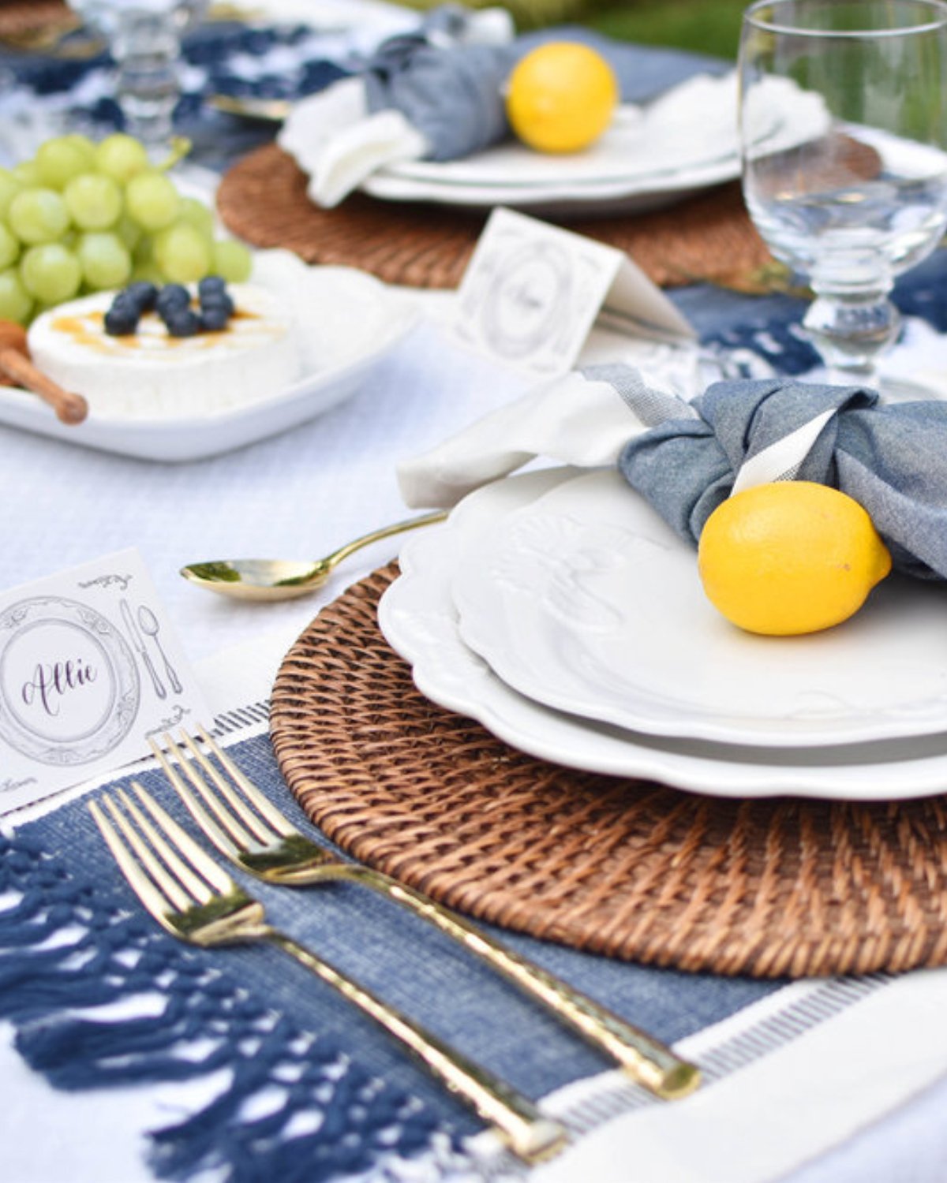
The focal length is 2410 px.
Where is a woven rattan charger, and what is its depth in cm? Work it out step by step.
Position in the image: (454, 229)
Edges: (222, 215), (766, 253)
Size in pixels = √((766 − 222)² + (253 − 215)²) = 545 px
Physical size ≈ 26.1 cm
Depth = focal length × physical size / size in pixels = 2410 × 26.1 / 545 = 115.4 cm
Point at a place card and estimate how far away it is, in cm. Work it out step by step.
Position in the image: (554, 295)
Edges: (462, 285), (684, 319)
Size in pixels = √((684 − 462)² + (319 − 285)²) = 225 px
Physical size ≈ 9.7 cm
Depth = focal length × physical size / size in pixels = 2410 × 9.7 / 225 = 103.9 cm
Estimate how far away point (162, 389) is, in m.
0.944
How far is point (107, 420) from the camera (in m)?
0.934
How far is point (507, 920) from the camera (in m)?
0.676
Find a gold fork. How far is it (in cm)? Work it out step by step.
Position in the image: (315, 865)
Edges: (149, 742), (694, 1083)
Size in pixels = √((694 − 149)² + (1083 − 742)²) = 643 px
Physical size ≈ 18.5 cm
Depth = focal length × physical size / size in pixels = 2410 × 18.5 / 643 = 69.3 cm
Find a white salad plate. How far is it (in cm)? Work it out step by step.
Position in the image: (610, 162)
Edges: (364, 191), (823, 116)
Size in pixels = √((823 − 364)² + (191 − 116)²) = 465 px
Physical size ≈ 22.0 cm
Depth = focal length × physical size / size in pixels = 2410 × 22.0 / 465 = 114.0 cm
